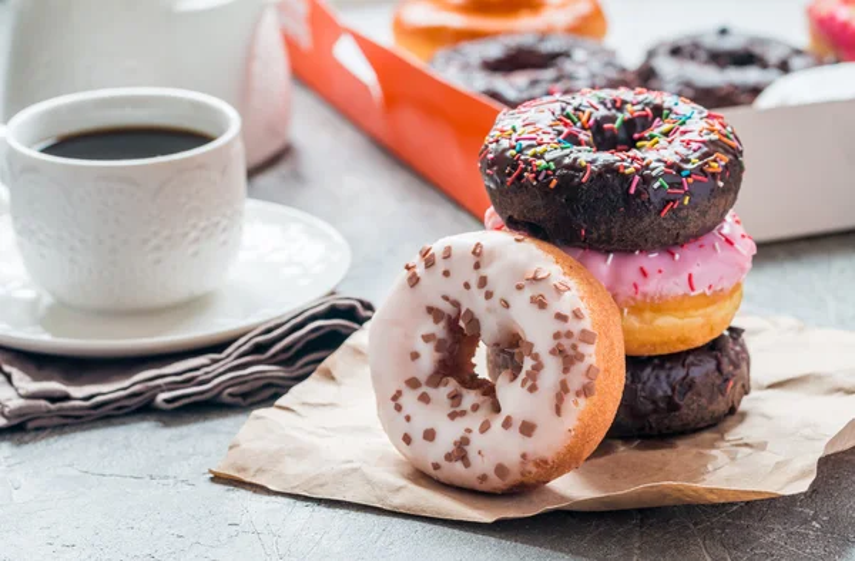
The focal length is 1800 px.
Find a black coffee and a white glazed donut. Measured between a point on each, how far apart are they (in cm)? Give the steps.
Black coffee: pixel (124, 143), depth ≈ 70.9 cm
White glazed donut: pixel (498, 318), depth ≈ 58.0 cm
Gap in the image plane ≈ 15.7 cm
Depth gap = 70.9 - 58.0 = 12.9 cm
Total distance = √(gap in the image plane² + depth gap²) = √(15.7² + 12.9²) = 20.3 cm
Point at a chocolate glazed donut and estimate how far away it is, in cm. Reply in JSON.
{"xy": [613, 168], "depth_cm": 58.9}
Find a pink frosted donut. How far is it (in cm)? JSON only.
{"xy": [670, 265], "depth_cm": 61.0}
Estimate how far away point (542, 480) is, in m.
0.575
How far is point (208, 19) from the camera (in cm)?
81.7
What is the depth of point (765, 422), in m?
0.626
